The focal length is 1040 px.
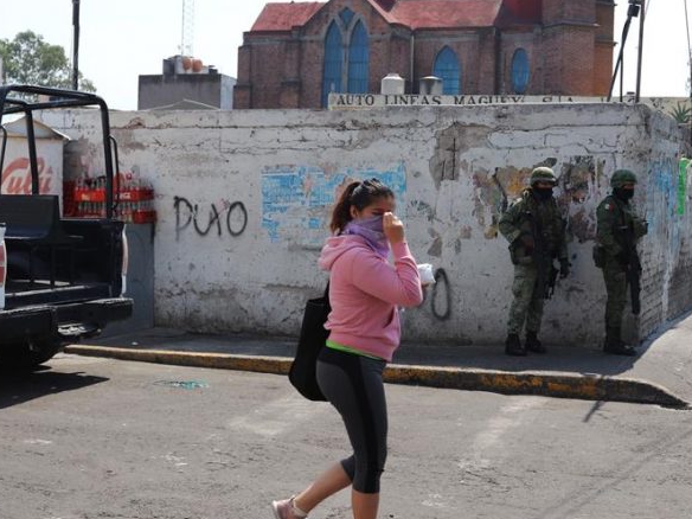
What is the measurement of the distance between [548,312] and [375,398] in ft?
22.0

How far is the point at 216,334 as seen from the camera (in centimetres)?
1219

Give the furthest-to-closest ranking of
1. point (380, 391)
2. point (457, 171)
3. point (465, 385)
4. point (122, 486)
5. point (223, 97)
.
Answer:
point (223, 97) → point (457, 171) → point (465, 385) → point (122, 486) → point (380, 391)

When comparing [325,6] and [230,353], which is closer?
[230,353]

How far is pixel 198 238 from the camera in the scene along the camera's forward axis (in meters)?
12.3

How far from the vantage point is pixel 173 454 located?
6.70 metres

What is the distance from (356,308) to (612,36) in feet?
207

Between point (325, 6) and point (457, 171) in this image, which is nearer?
point (457, 171)

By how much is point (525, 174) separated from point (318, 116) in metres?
2.40

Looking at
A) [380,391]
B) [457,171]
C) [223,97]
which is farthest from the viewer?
[223,97]

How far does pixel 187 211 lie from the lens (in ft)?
40.4

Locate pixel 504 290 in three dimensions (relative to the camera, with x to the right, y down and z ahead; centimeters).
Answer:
(168, 33, 1106)

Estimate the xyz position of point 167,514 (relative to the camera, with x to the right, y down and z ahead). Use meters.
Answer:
(-0.93, 1.34, 5.46)

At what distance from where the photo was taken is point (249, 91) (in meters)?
67.2

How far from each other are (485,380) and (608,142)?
2.99 metres

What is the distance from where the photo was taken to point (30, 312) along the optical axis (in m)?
8.21

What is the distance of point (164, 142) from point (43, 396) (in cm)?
454

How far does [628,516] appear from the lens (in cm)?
552

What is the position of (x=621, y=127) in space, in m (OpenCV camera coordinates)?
(2.81, -1.35, 10.59)

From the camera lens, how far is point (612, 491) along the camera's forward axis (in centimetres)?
601

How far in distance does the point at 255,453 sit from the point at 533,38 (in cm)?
5719

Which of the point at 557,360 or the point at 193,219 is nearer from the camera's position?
the point at 557,360

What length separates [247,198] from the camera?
12025mm
